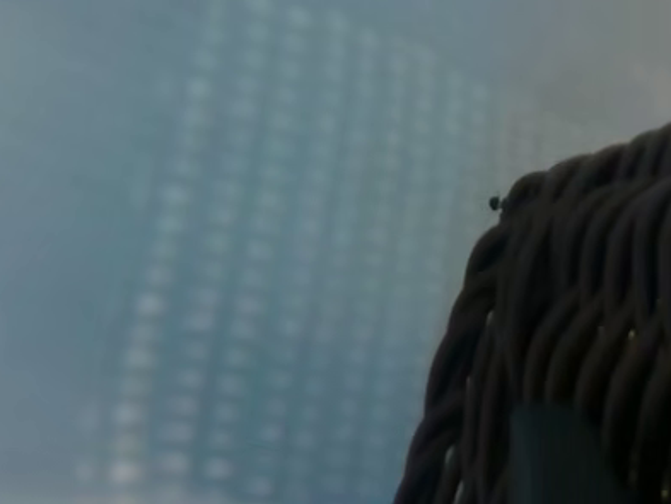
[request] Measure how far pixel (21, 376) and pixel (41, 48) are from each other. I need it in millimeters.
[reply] 85 mm
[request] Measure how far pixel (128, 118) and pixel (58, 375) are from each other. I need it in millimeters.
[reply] 71 mm
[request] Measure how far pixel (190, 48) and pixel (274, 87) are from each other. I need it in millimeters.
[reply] 29 mm
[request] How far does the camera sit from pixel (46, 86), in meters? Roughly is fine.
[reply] 0.22 m
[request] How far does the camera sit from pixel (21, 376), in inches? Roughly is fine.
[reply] 9 in
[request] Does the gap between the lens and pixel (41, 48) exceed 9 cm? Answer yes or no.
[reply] Yes
